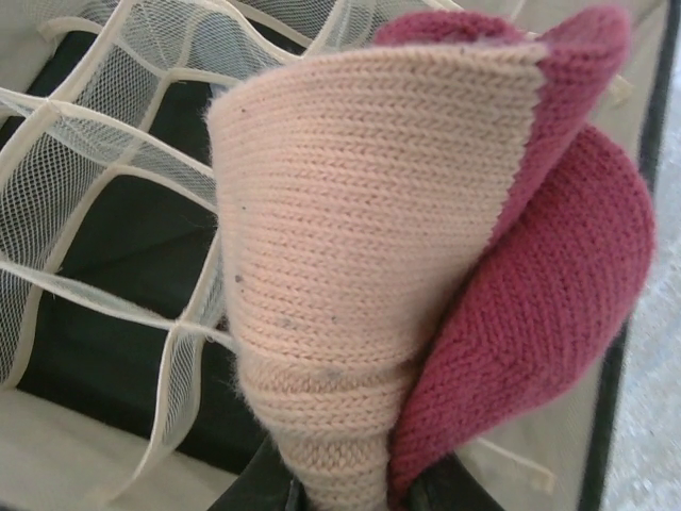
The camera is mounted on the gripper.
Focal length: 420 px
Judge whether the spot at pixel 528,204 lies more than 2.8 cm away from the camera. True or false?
True.
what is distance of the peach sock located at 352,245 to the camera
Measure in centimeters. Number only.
5.2
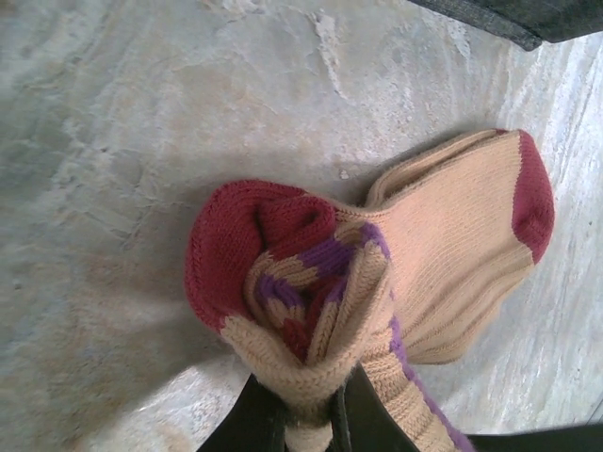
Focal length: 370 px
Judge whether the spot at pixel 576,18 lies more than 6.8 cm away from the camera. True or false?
True.
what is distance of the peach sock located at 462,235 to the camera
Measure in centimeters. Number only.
15.2
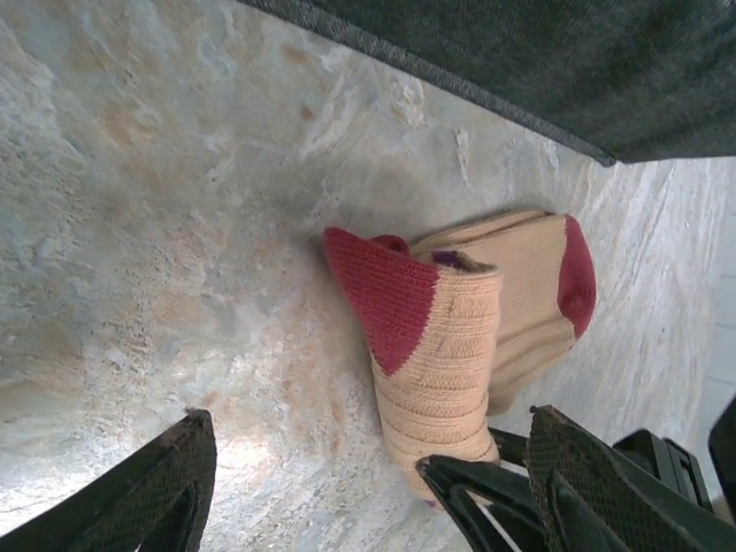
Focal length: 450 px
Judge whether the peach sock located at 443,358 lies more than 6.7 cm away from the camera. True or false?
True.
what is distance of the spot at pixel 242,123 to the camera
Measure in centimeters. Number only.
13.1
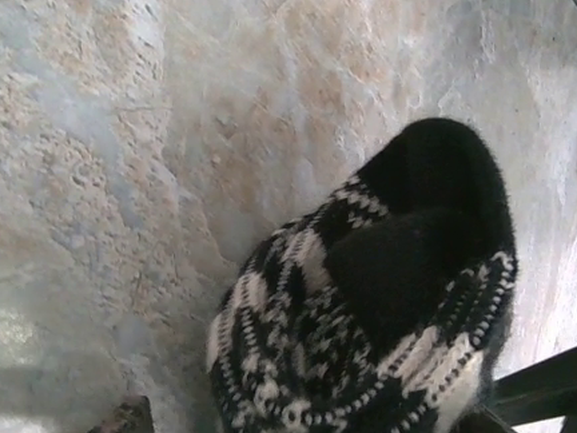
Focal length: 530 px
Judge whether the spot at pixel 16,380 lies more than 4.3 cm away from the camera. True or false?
True.
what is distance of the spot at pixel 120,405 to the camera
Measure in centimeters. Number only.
8.5
